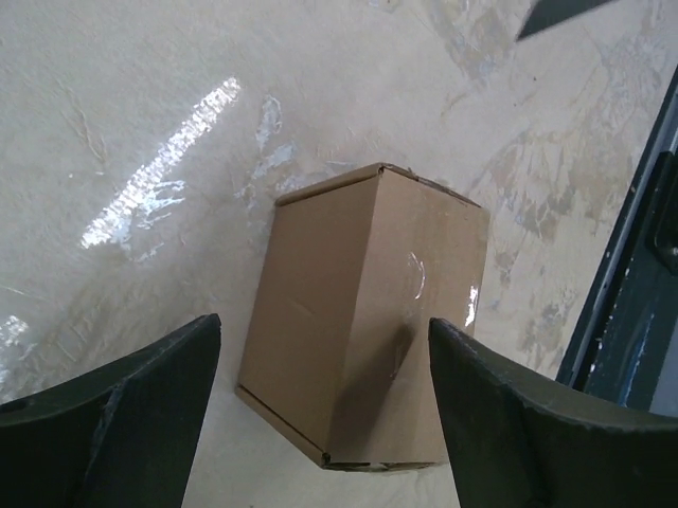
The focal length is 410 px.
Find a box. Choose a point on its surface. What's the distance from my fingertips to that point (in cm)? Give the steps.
Where the fingertips would meet: pixel (322, 325), depth ≈ 14.8 cm
Box: pixel (377, 249), depth ≈ 15.1 cm
Ahead = object depth − fingertip depth = 15.1 − 14.8 = 0.3 cm
Right of the fingertips ≈ 2.0 cm
Down from the fingertips ≈ -2.7 cm
Distance = √(ahead² + right² + down²) = √(0.3² + 2.0² + (-2.7)²) = 3.4 cm
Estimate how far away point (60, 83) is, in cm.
18.9
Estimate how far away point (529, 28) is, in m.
0.362
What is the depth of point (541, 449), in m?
0.065
